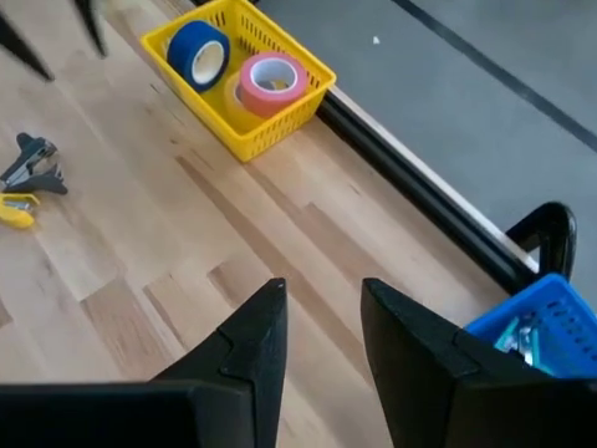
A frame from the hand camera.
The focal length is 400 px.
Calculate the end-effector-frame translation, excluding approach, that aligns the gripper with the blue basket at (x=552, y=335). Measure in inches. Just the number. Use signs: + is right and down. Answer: [7.3, 5.0]
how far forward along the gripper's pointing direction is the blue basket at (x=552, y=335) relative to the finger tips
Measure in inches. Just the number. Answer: 6.2
